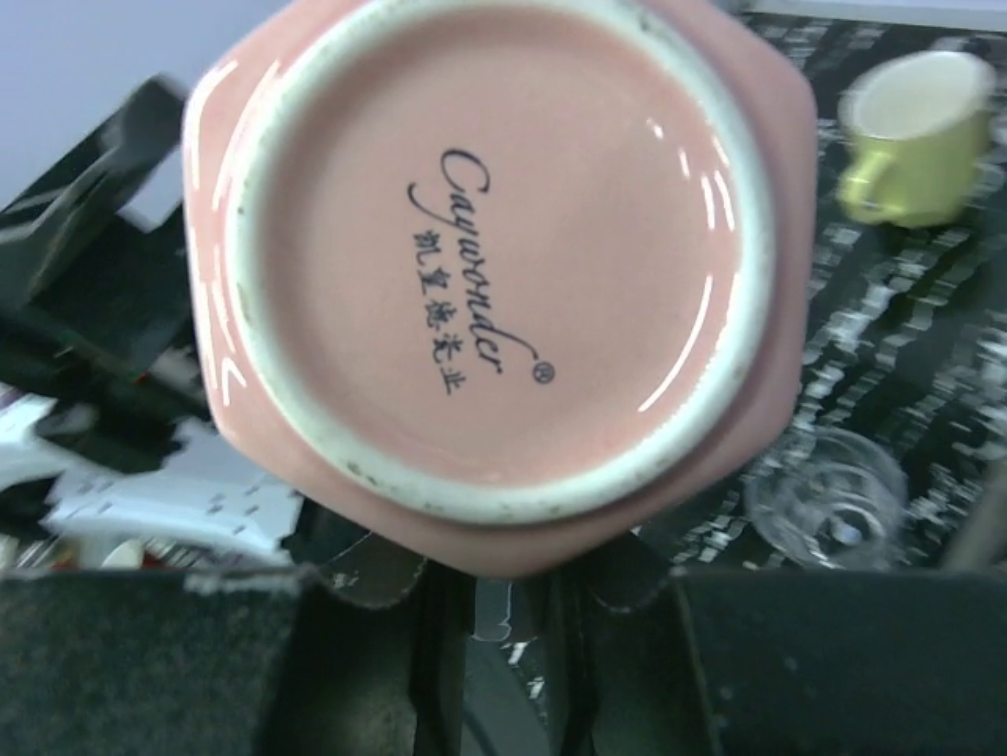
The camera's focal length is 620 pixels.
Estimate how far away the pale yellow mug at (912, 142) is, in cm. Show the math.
True size ≈ 12.3 cm
Opposite edges: (903, 225), (922, 53)
Size in the image = √((922 − 903)² + (225 − 53)²) = 173 px
Depth = focal length × true size ÷ size in the image = 620 × 12.3 ÷ 173 = 44.1 cm
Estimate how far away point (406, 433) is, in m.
0.078
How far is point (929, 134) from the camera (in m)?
0.411
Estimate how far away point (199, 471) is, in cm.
52.8
